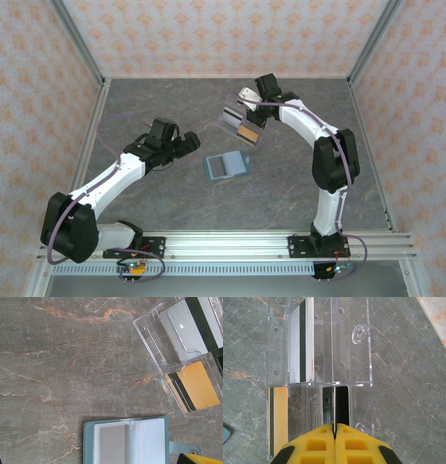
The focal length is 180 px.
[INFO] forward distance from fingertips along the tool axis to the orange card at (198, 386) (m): 0.196
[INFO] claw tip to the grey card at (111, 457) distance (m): 0.149
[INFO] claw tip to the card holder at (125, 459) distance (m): 0.167
